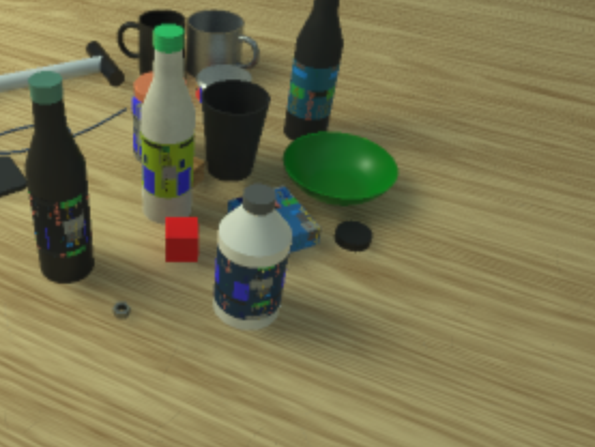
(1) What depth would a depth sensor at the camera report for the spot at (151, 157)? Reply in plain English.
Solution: The camera is separated from the spot at (151, 157) by 29.4 inches.
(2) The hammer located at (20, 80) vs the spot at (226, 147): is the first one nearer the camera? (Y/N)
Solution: N.
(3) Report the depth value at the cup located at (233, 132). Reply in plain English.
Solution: The distance from the camera to the cup located at (233, 132) comes out to 32.4 inches.
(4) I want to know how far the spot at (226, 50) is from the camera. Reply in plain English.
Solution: The spot at (226, 50) appears at a camera distance of 41.2 inches.
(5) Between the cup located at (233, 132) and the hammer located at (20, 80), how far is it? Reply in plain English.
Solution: The estimated distance from the cup located at (233, 132) to the hammer located at (20, 80) is 15.2 inches.
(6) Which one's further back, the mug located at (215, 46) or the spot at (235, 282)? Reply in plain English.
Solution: Checking the mug located at (215, 46) against the spot at (235, 282), the farther from the camera turns out to be the mug located at (215, 46).
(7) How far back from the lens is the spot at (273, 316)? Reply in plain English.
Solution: The range from the camera to the spot at (273, 316) is 27.9 inches.
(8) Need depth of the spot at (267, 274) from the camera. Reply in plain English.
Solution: The estimated depth of the spot at (267, 274) from the camera is 25.7 inches.
